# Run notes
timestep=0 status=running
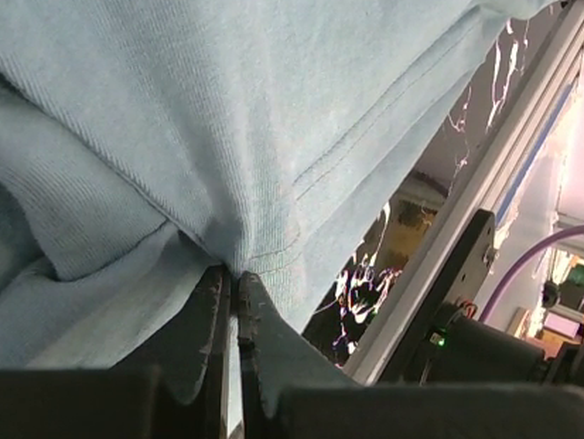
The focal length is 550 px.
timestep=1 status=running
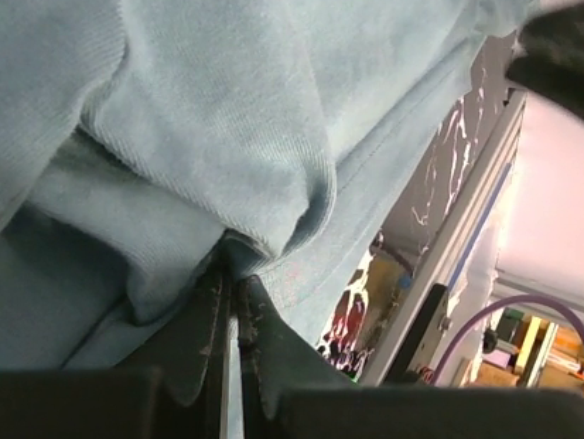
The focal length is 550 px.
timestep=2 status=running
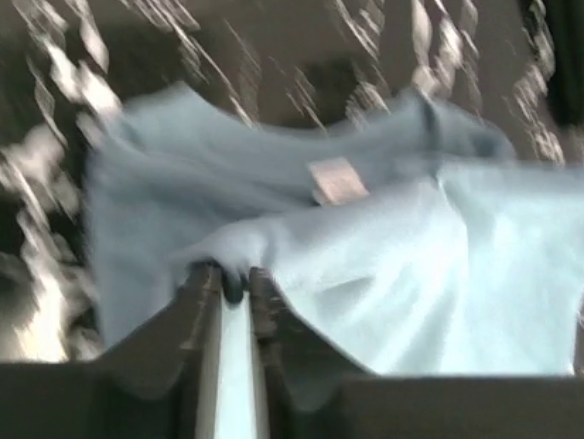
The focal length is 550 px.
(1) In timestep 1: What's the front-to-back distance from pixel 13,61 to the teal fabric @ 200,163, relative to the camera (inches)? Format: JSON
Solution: {"estimate_in": 1.6}
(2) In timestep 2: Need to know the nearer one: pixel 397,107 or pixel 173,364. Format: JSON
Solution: {"estimate": "pixel 173,364"}
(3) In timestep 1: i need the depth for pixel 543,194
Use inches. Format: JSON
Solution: {"estimate_in": 23.7}
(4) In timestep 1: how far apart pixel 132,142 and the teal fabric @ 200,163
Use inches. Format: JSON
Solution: {"estimate_in": 0.8}
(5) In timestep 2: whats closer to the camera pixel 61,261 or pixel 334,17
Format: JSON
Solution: {"estimate": "pixel 61,261"}
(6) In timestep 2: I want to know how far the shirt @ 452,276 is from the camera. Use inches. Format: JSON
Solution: {"estimate_in": 10.5}
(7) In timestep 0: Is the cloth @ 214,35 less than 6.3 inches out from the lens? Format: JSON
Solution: {"estimate": true}
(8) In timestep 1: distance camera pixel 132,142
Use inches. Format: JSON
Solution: {"estimate_in": 4.0}
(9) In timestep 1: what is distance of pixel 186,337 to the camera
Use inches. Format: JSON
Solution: {"estimate_in": 3.7}
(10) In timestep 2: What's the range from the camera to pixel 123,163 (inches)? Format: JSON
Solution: {"estimate_in": 8.2}
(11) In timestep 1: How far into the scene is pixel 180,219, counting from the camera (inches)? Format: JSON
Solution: {"estimate_in": 4.7}
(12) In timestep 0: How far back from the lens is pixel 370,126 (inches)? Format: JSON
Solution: {"estimate_in": 7.8}
